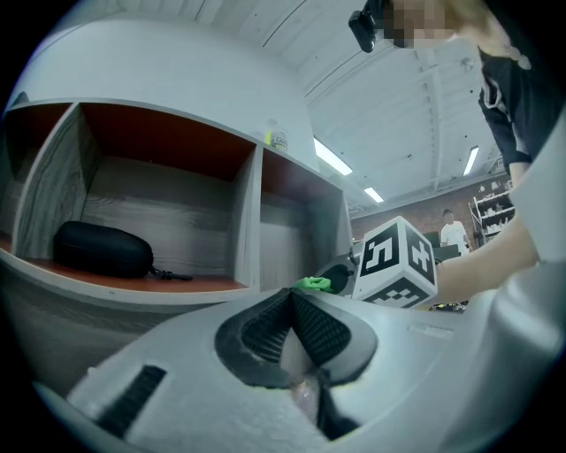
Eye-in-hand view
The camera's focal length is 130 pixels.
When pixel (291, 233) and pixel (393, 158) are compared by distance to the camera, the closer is pixel (291, 233).
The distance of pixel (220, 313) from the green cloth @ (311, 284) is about 17.2 centimeters.
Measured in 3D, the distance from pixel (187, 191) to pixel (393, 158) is 342.8 centimeters.
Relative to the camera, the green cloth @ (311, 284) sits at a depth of 21.0 centimeters.
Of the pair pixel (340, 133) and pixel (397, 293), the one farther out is pixel (340, 133).
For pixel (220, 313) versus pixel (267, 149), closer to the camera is pixel (220, 313).
